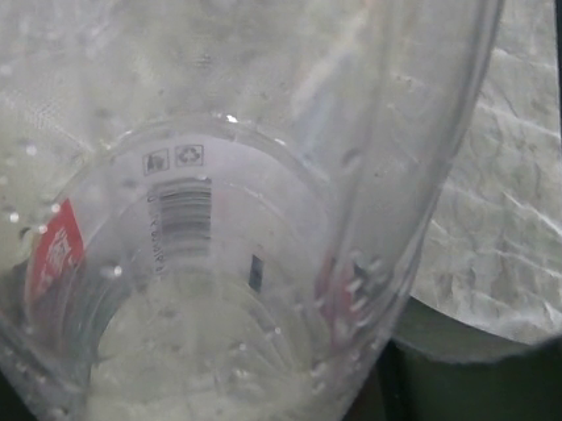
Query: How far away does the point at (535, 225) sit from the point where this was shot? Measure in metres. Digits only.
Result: 0.269
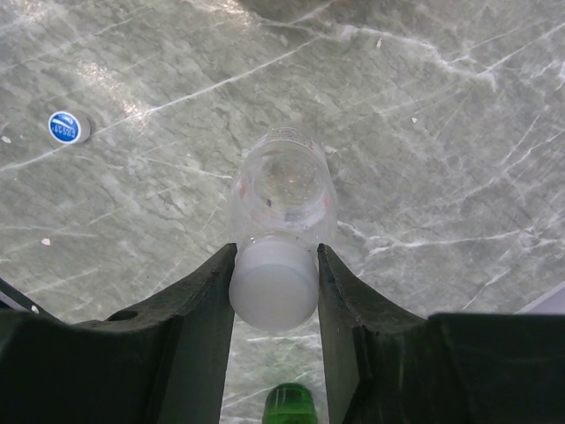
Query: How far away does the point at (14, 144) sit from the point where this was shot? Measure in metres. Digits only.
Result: 0.327
